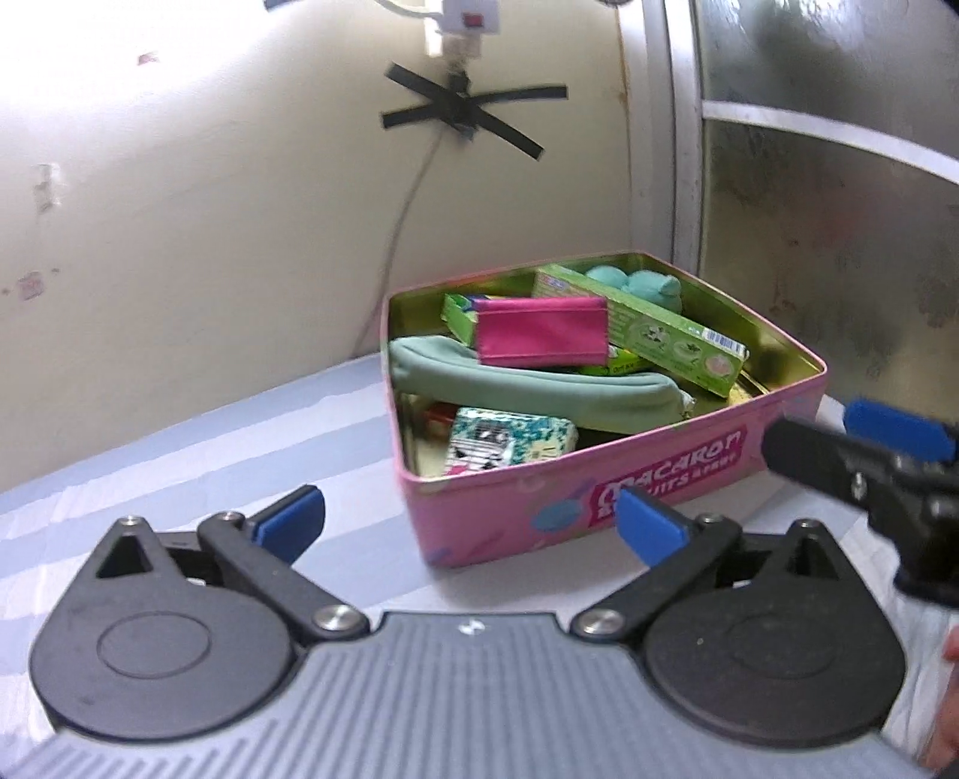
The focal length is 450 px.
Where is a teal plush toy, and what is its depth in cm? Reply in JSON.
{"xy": [657, 287], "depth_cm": 41.1}
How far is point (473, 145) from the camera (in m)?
0.455
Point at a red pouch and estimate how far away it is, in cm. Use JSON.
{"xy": [517, 331], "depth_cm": 33.0}
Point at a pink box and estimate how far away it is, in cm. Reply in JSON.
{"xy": [471, 518], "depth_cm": 23.2}
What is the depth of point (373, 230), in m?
0.455
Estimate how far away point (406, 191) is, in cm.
45.0
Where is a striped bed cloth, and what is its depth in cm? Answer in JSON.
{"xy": [321, 428], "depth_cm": 39.4}
